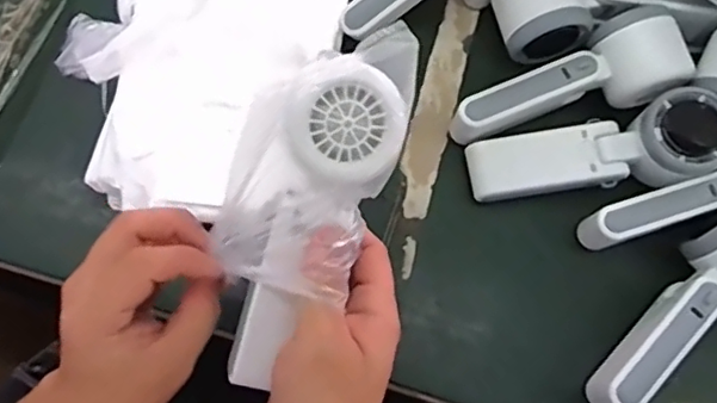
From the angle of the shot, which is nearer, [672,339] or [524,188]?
[672,339]

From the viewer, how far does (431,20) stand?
1.683 feet

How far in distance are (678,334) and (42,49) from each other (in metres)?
0.47

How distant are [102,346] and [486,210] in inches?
10.92

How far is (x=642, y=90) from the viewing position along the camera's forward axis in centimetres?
47.2

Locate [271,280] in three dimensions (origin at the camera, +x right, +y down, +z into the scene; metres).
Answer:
(-0.042, 0.038, 0.319)

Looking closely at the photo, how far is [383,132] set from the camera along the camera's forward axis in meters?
0.31

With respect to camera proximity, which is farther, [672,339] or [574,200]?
[574,200]

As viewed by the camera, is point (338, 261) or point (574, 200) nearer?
point (338, 261)

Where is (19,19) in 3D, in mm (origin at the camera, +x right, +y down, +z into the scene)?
(-253, -136, 484)

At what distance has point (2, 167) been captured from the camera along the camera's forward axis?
45.1 cm

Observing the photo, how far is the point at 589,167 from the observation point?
46.2 centimetres

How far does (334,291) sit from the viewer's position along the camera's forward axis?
1.016 feet

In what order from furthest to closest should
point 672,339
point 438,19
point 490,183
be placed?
point 438,19 > point 490,183 > point 672,339

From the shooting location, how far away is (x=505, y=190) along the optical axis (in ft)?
1.51

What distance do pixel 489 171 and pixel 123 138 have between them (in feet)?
0.80

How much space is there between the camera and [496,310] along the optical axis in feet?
1.53

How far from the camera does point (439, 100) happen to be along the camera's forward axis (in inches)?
19.68

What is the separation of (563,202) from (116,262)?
1.012ft

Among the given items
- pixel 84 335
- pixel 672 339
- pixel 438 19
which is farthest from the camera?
pixel 438 19

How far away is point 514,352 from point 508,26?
8.80 inches

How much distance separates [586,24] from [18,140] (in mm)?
406

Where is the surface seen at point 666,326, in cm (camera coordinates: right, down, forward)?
(18.7, 7.6, 42.3)
